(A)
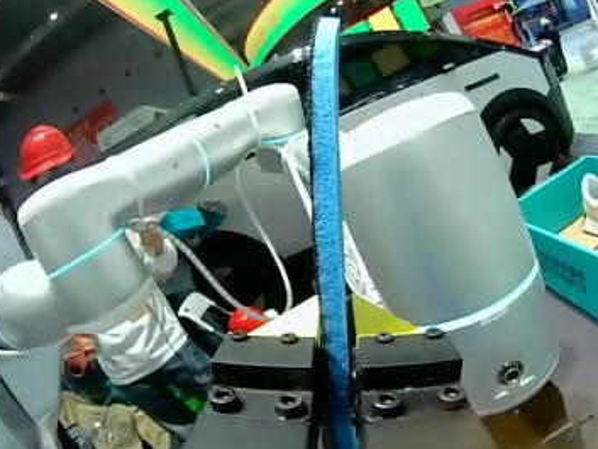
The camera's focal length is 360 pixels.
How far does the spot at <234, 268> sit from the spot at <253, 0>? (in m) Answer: 5.86 m
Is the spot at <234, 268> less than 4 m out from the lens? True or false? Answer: True
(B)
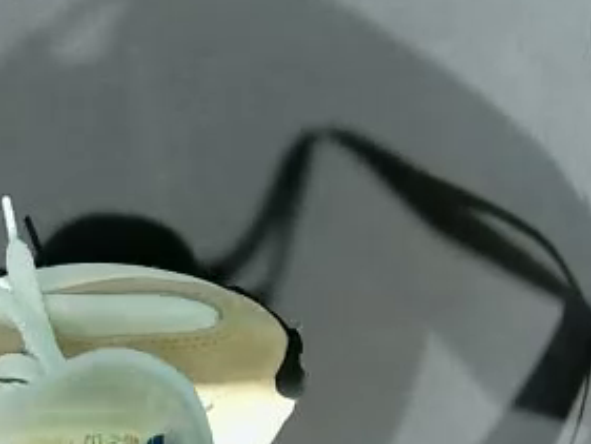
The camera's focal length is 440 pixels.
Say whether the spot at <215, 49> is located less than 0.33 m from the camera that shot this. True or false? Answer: True
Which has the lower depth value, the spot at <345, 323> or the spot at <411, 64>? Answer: The spot at <345, 323>
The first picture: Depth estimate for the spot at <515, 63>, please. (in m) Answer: 2.37 m
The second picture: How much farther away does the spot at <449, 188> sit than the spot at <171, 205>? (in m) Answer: 0.07 m
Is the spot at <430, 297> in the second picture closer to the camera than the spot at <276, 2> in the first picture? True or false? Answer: True
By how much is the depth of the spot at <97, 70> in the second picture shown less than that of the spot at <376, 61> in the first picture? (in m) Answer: 2.35 m
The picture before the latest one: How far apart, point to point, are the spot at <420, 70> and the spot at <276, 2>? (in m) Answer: 4.52 m
